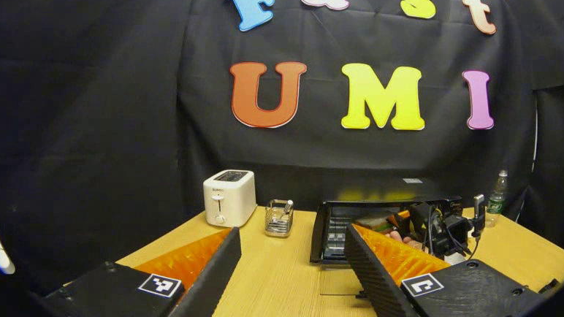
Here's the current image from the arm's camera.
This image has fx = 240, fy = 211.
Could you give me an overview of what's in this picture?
A two-fingered gripper with orange pads and black-and-white square markers reaches over a pale wooden table. On the table are a white toaster, a small clear or metallic container, a black tray-like item, some black equipment with cables and a bottle. Behind them hangs a black cloth decorated with large colourful letters.
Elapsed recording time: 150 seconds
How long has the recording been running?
The recording has been running for 150 seconds.
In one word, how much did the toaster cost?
Unknown
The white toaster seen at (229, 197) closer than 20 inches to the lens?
No
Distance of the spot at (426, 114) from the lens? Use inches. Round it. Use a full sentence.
Measured from the camera, the spot at (426, 114) is 30 inches away.
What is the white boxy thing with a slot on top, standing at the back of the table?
A toaster
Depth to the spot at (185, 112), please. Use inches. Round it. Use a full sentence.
In camera coordinates, the spot at (185, 112) has a depth of 35 inches.
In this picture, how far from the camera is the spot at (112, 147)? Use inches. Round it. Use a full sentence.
The z-distance from the camera to the spot at (112, 147) is 26 inches.
